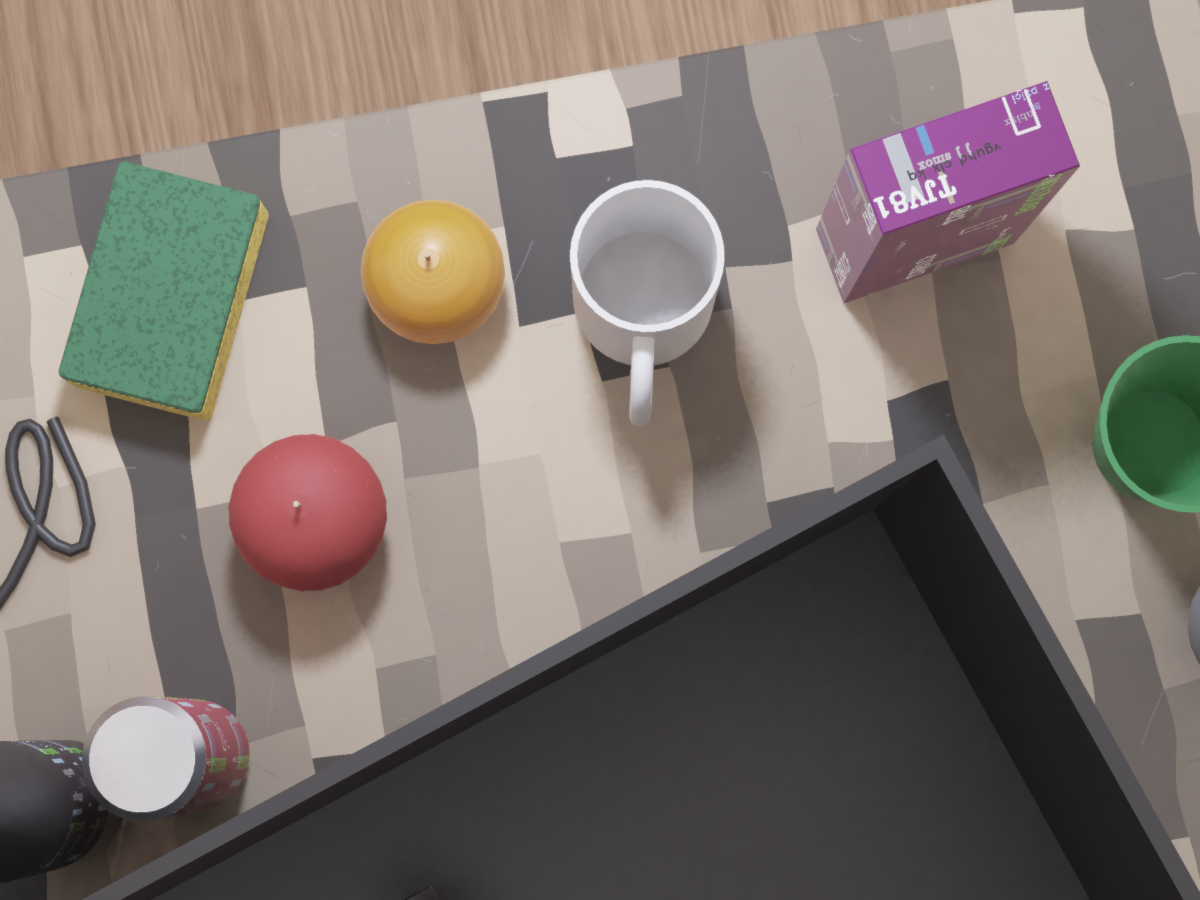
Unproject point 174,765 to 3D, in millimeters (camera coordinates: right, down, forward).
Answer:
(-181, 134, 997)

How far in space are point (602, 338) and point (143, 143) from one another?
781mm

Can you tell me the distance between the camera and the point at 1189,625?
1105mm

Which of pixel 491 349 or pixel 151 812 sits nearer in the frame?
pixel 151 812

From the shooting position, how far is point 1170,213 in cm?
116.2

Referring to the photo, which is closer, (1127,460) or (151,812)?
(151,812)

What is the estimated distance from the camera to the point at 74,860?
107.4cm

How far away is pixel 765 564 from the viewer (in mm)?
1086

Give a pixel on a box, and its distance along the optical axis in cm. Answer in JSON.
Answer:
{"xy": [944, 191], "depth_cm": 99.6}

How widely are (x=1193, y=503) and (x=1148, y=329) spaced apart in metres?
0.113

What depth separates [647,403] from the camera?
107.2 cm

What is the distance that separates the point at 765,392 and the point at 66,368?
0.337m

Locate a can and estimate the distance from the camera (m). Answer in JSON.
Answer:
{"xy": [164, 757], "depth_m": 0.997}

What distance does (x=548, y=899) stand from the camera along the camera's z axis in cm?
111.9

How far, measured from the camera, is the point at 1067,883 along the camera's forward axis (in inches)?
44.10

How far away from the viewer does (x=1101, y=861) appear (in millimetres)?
1035

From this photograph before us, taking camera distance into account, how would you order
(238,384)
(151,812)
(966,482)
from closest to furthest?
(966,482), (151,812), (238,384)

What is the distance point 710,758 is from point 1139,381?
0.274 meters

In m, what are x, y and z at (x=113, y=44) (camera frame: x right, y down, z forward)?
(-0.372, -0.310, 1.794)
